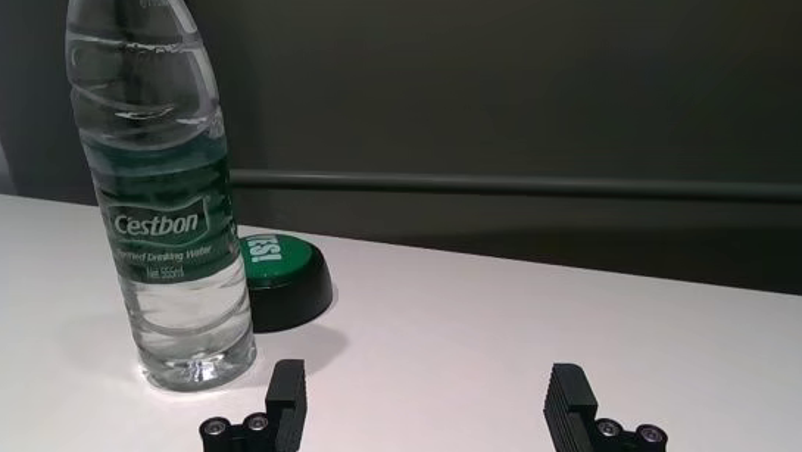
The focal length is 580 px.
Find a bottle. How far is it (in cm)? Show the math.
Position in the image: (144, 97)
Edges: (92, 177), (225, 151)
Apparent size = √((225 - 92)² + (177 - 151)²) = 136 px
Actual size ≈ 5.8 cm
Distance from the camera = focal length × actual size / apparent size = 580 × 5.8 / 136 = 24.7 cm
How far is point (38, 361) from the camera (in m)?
0.333
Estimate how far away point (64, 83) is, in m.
0.669
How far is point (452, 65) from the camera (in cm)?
81.8
